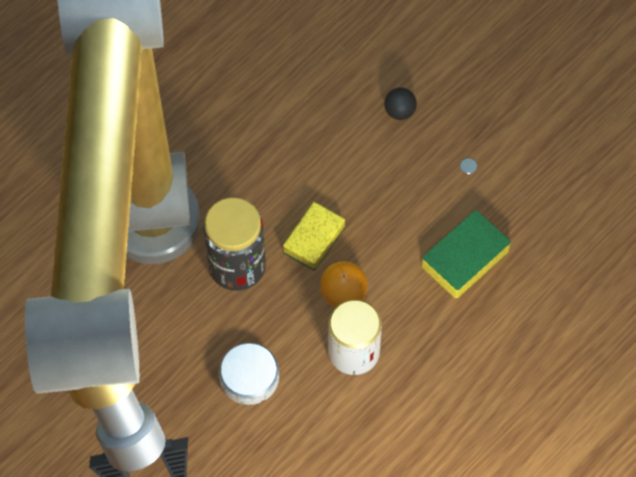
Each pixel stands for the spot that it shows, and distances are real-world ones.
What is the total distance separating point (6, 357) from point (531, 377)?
75.6 centimetres

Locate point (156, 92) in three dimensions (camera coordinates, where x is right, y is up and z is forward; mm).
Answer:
(-207, 187, 2403)

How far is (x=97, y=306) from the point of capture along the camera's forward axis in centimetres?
206.7

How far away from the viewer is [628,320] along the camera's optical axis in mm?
2719

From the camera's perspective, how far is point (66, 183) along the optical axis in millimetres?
2132

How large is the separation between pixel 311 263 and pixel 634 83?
1.930 feet

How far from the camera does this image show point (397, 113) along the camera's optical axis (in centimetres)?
282.7

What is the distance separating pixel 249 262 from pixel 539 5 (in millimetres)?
664

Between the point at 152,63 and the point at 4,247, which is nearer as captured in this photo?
the point at 152,63

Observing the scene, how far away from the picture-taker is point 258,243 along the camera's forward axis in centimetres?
263.7

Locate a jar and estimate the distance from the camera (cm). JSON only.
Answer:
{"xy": [235, 243], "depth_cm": 260.8}

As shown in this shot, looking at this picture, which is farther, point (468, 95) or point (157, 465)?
point (468, 95)

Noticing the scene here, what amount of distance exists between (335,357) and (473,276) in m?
0.24

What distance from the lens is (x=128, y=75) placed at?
2174 millimetres

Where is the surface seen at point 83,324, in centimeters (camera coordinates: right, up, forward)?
(-25.7, -9.4, 205.4)

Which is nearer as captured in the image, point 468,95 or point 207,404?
point 207,404

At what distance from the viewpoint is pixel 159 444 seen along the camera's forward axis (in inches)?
86.63

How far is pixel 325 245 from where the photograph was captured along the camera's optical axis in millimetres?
2740
